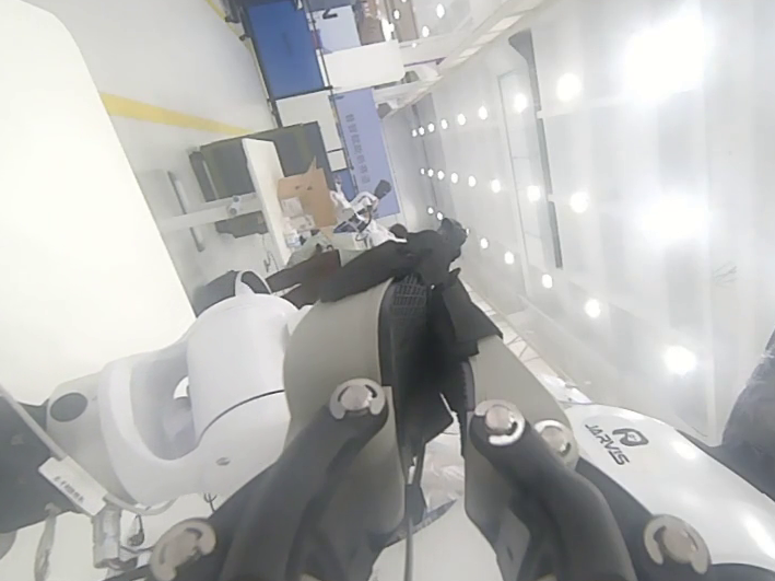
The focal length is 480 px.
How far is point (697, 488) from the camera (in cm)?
46.4
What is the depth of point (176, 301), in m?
0.852
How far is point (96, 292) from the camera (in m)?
0.616
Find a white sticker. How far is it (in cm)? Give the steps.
Pixel: (86, 494)
Opposite edges: (49, 460), (102, 508)
Apparent size = √((102 − 49)² + (508 − 460)²) = 72 px
True size ≈ 3.3 cm
Depth = focal length × true size / apparent size = 480 × 3.3 / 72 = 22.0 cm
